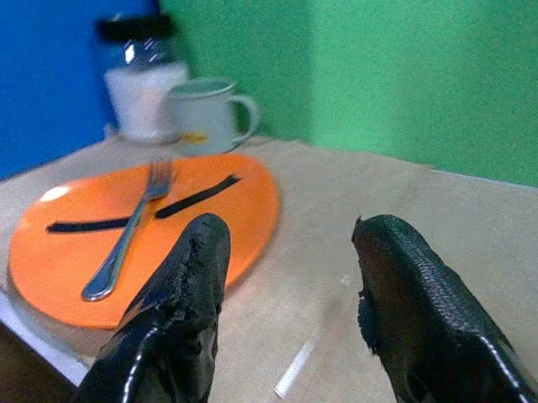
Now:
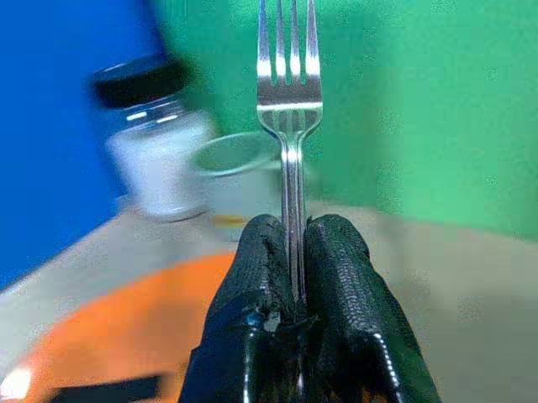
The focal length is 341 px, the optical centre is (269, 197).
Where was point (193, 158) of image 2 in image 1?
[172, 90]
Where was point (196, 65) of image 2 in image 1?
[181, 23]
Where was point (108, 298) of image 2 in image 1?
[98, 177]
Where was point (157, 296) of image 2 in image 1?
[136, 179]
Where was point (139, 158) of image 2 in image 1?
[129, 88]
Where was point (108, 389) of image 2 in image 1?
[98, 220]
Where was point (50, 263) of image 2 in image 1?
[48, 165]
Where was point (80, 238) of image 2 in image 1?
[73, 151]
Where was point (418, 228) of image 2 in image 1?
[332, 155]
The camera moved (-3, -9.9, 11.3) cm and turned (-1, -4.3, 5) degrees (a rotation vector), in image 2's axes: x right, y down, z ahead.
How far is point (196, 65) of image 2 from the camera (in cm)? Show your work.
Same point in image 1: (181, 23)
Lens distortion: small
Without the rotation = (181, 23) rotated by (1, 4.3, -5) degrees = (192, 26)
Disparity in y = 26 - 65 = -39 px
Pixels from centre = 26 - 197 = -171 px
Depth = (focal length * move down - pixels from centre * move ahead) / disparity = (341 * (-9.9) - (-171) * 11.3) / (-39) = (-3375.9 - (-1932.3)) / (-39) = -1443.6 / (-39) = 37.0 cm
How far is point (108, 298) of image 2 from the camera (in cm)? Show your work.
Same point in image 1: (98, 177)
Lens distortion: small
Without the rotation = (98, 177) rotated by (1, 4.3, -5) degrees = (127, 185)
Disparity in y = 185 - 298 = -113 px
Pixels from centre = 185 - 197 = -12 px
Depth = (focal length * move down - pixels from centre * move ahead) / disparity = (341 * (-9.9) - (-12) * 11.3) / (-113) = (-3375.9 - (-135.6)) / (-113) = -3240.3 / (-113) = 28.7 cm
